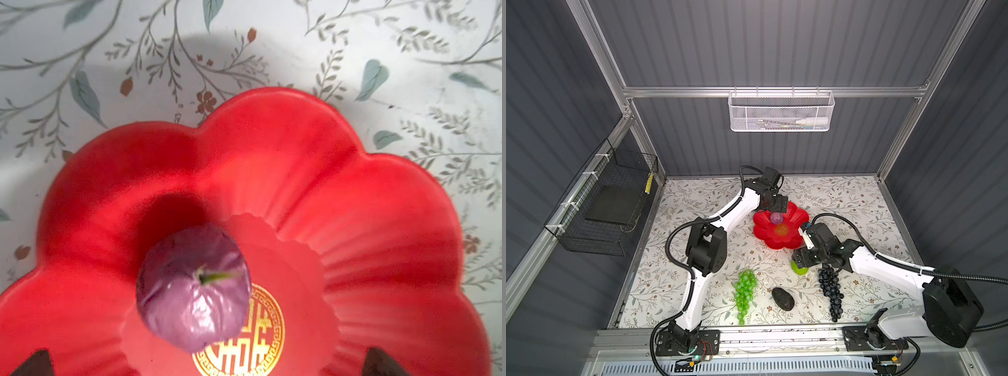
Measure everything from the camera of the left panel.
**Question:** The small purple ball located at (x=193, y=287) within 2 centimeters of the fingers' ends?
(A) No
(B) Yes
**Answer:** (A) No

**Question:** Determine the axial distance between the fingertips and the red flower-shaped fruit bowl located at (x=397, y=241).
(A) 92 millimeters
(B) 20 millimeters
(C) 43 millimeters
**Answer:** (A) 92 millimeters

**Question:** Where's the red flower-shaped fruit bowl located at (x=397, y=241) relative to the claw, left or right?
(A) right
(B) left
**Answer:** (A) right

